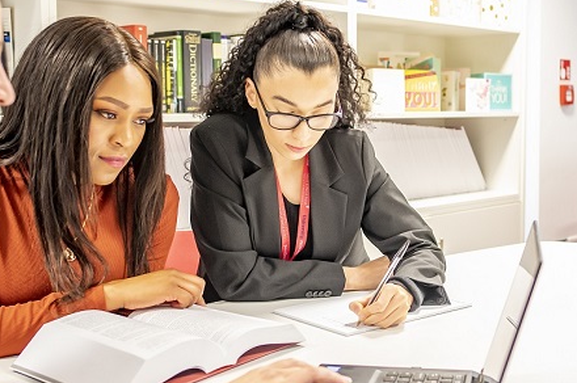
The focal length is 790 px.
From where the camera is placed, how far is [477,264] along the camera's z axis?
2217mm

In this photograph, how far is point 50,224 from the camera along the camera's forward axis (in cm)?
160

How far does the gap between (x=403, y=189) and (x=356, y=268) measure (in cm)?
205

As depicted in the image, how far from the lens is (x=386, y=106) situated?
381 centimetres

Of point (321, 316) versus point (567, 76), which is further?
point (567, 76)

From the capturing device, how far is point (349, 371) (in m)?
1.26

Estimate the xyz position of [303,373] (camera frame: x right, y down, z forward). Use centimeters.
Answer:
(2, 25, 112)

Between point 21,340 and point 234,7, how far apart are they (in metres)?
2.13

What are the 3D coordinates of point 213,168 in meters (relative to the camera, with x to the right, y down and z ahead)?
(-0.18, -0.06, 1.99)

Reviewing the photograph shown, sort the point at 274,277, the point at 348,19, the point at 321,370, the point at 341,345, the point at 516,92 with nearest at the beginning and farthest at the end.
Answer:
the point at 321,370, the point at 341,345, the point at 274,277, the point at 348,19, the point at 516,92

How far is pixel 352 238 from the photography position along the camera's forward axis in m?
2.13

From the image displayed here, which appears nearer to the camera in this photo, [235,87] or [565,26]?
[235,87]

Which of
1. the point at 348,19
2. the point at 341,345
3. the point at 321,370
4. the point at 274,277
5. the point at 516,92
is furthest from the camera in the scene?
the point at 516,92

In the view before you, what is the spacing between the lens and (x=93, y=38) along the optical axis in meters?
1.66

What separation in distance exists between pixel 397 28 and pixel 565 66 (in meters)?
1.20

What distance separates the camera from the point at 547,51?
14.8 ft

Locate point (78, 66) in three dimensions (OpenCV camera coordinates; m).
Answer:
(-0.42, -0.25, 1.62)

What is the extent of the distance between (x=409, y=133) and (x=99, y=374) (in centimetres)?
306

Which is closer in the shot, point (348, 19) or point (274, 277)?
point (274, 277)

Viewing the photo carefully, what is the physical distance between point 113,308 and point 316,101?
0.69 metres

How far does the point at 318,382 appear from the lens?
1137 millimetres

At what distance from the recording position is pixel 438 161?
13.9 feet

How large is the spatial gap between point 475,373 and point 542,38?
3.62 m
